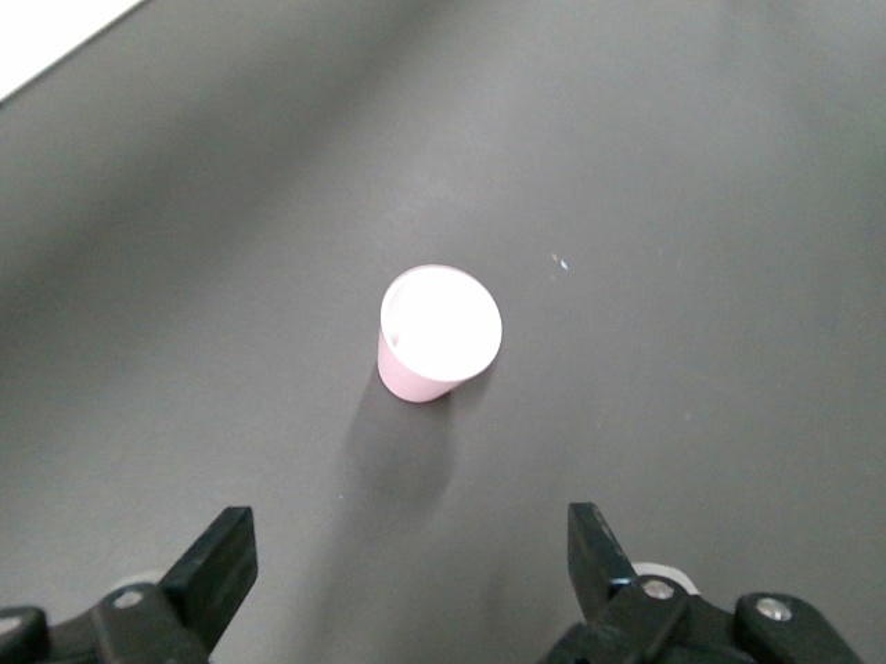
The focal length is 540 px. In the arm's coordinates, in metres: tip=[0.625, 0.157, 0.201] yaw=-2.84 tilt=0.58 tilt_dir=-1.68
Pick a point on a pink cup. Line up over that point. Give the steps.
Pink cup: at (440, 318)
Where the gripper would land: (356, 565)
Gap right in the image ~ 0.044 m
Gap up in the image ~ 0.153 m
Image right, in the arm's axes = (cos(yaw), sin(yaw)) = (cos(-2.84), sin(-2.84)) = (-0.955, -0.297)
Image up, in the arm's axes = (-sin(yaw), cos(yaw)) = (0.297, -0.955)
Move = gap right * image right + gap up * image up = 0.044 * (-0.955, -0.297) + 0.153 * (0.297, -0.955) = (0.003, -0.159) m
New position = tip + move = (0.625, 0.157) + (0.003, -0.159) = (0.628, -0.002) m
Distance to move = sqrt(0.003**2 + (-0.159)**2) = 0.159 m
Lined up before the move (within 0.02 m)? 0.159 >= 0.02, so no
